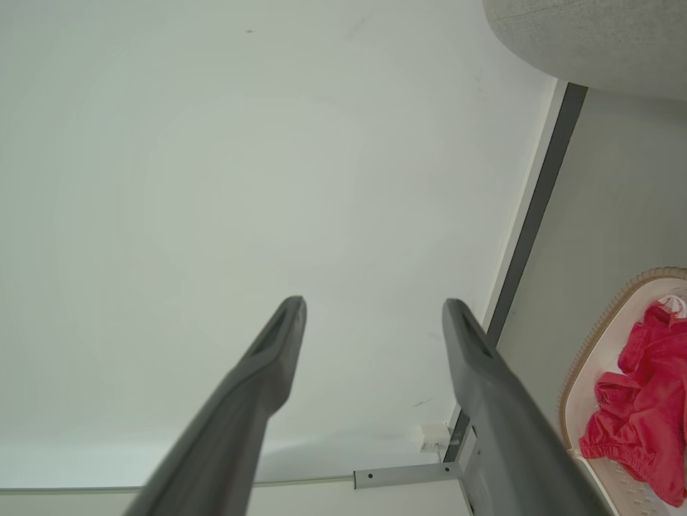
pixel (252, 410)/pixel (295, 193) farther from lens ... pixel (295, 193)
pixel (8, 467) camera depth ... 103.0 centimeters
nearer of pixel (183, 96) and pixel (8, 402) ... pixel (183, 96)
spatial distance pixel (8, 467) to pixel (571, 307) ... 159.0 centimeters
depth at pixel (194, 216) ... 70.4 centimeters
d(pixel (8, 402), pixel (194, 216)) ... 75.9 centimeters
